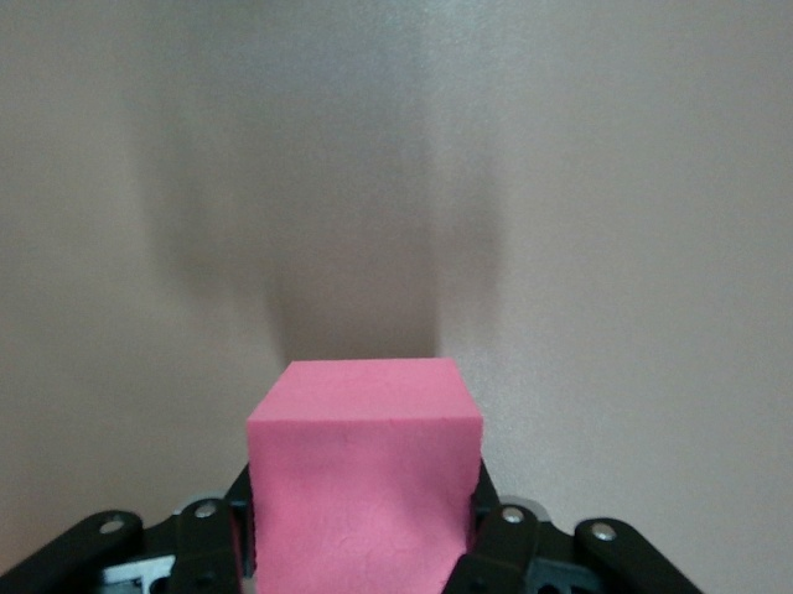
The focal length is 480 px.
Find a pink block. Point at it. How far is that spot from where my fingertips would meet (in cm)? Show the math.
Where the fingertips would meet: pixel (370, 483), depth ≈ 16.4 cm
Pink block: pixel (364, 448), depth ≈ 11.9 cm
Ahead = object depth − fingertip depth = 11.9 − 16.4 = -4.5 cm
Right of the fingertips ≈ 0.2 cm
Down from the fingertips ≈ -2.6 cm
Total distance = √(ahead² + right² + down²) = √((-4.5)² + 0.2² + (-2.6)²) = 5.2 cm
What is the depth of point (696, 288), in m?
0.199
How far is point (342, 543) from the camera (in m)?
0.122
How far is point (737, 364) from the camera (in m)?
0.205
